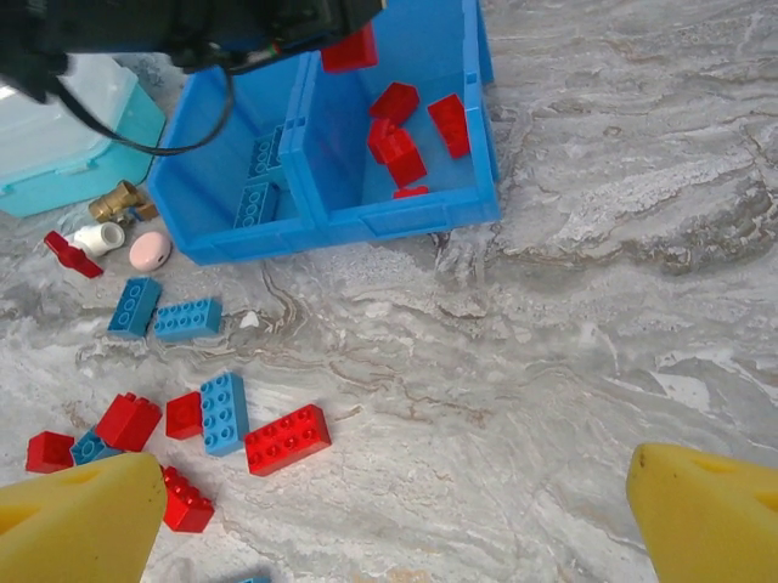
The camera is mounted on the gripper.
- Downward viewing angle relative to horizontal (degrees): 55°
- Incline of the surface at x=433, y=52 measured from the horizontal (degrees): 88°
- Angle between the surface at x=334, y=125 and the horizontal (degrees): 90°
